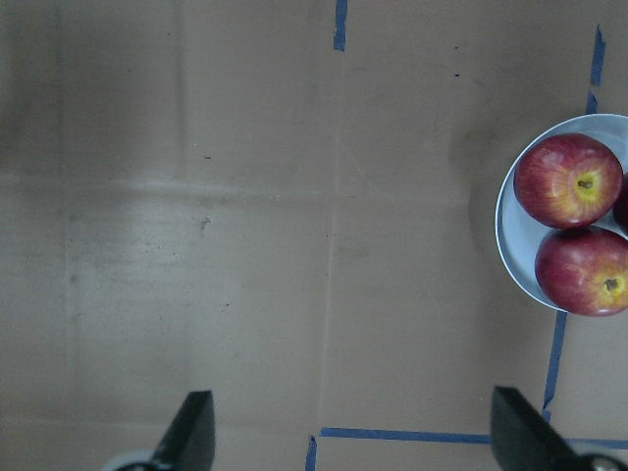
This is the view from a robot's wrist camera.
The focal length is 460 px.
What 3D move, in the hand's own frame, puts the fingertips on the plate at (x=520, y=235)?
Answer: Right by 17.5 centimetres, up by 3.2 centimetres, forward by 26.8 centimetres.
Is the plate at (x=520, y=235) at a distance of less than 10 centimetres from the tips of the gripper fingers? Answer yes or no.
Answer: No.
